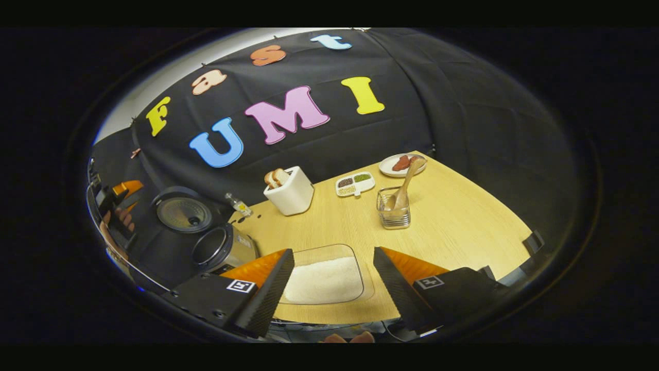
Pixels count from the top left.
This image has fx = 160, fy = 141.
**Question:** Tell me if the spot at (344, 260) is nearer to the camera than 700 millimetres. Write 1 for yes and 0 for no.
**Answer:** 1

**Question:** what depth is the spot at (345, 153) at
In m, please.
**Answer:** Depth: 0.793 metres.

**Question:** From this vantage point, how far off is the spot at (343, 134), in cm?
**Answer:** Estimated at 72.4 centimetres.

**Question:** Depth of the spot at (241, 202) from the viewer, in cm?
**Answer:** The depth is 72.7 centimetres.

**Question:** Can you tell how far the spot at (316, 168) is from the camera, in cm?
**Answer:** Close to 83.2 centimetres.

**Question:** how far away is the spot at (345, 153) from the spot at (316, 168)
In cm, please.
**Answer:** Around 18.2 centimetres.

